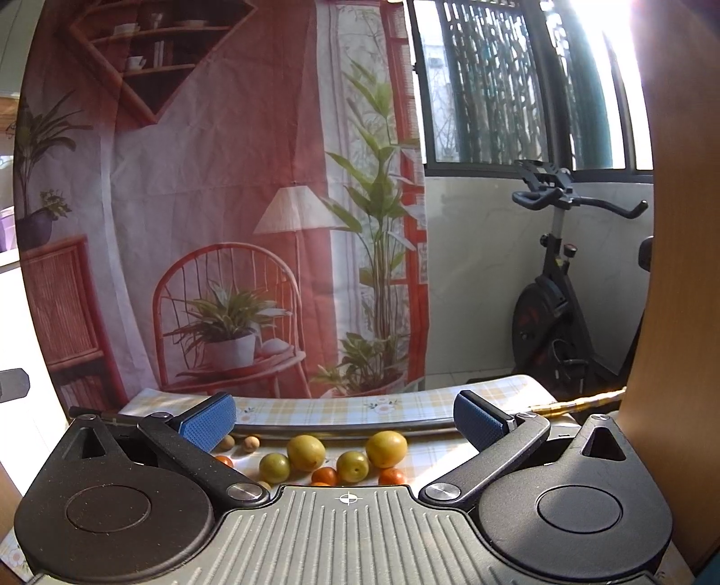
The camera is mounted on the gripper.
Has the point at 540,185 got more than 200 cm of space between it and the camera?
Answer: No.
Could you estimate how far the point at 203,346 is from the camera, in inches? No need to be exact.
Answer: 32 in.
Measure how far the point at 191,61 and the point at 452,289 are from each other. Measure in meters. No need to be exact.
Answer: 1.37 m.
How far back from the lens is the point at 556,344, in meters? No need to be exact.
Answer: 0.83 m.
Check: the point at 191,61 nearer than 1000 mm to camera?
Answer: Yes.
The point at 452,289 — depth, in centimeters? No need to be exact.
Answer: 150 cm.
